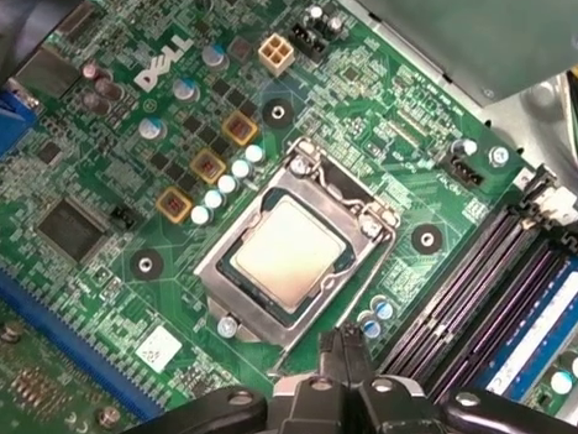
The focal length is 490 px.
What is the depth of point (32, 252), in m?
0.179
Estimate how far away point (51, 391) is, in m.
0.144
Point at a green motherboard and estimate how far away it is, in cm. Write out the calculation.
Location: (95, 217)
Opposite edges: (90, 344), (358, 20)
Apparent size = √((358 − 90)² + (344 − 20)²) = 420 px
Real size ≈ 15.9 cm
Distance from the camera = focal length × real size ÷ apparent size = 490 × 15.9 ÷ 420 = 18.6 cm
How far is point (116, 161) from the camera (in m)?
0.184
